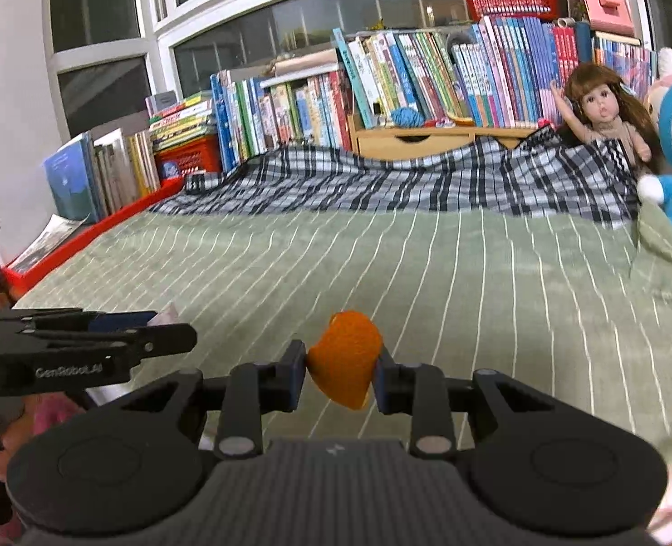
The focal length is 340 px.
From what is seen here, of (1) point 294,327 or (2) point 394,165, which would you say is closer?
(1) point 294,327

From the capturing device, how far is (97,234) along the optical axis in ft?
1.99

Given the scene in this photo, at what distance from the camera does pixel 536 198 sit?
0.42 metres

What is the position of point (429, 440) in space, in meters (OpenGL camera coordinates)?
(0.018, -0.033, -0.059)

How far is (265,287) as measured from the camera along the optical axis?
0.36 metres

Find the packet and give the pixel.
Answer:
[170, 310]

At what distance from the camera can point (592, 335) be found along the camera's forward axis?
0.21 m

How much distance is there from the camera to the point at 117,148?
72.0 cm

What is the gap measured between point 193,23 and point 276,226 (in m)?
0.92

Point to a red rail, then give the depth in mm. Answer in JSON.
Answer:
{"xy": [90, 231], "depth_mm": 587}

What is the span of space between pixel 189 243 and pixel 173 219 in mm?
180

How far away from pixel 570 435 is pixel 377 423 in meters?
0.16

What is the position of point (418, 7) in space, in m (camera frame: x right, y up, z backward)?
(0.224, 0.721, -0.688)

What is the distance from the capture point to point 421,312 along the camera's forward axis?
28.1 cm

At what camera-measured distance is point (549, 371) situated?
196mm

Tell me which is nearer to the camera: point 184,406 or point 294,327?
point 184,406

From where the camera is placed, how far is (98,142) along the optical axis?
72.0 centimetres

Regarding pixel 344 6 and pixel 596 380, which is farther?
pixel 344 6

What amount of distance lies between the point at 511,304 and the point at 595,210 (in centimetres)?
24.3
